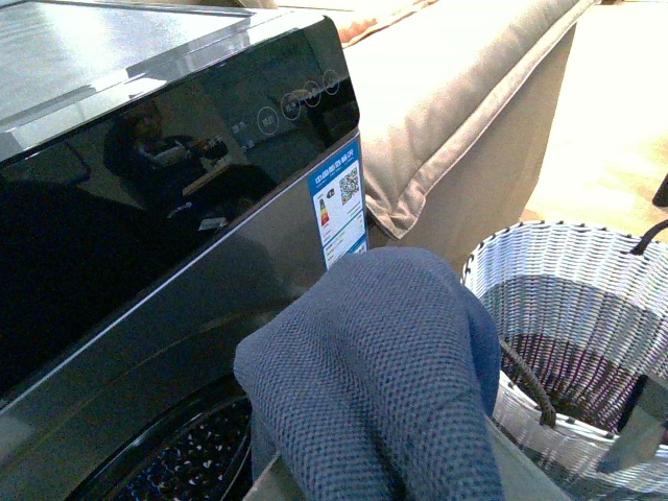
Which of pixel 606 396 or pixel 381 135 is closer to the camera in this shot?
pixel 381 135

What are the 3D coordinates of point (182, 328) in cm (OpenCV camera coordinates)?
(-9.7, 4.6, 26.7)

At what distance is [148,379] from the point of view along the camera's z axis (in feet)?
0.87

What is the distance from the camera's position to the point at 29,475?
225mm

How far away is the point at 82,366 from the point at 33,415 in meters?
0.03

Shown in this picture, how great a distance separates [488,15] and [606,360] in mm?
739

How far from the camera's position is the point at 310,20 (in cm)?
28.3

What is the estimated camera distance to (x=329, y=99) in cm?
30.9

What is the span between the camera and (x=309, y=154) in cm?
30.8

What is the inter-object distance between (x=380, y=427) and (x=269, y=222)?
24.6cm

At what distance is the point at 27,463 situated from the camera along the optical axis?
0.722ft

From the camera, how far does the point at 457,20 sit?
754 mm

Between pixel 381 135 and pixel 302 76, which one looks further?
pixel 381 135

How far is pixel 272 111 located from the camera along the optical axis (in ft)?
0.89

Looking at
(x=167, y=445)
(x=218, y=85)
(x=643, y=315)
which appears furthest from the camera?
(x=643, y=315)

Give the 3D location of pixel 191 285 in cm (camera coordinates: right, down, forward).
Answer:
(-8.8, 1.8, 25.8)

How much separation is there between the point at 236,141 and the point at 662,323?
33.89 inches

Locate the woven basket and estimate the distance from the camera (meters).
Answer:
(585,281), 0.840 meters
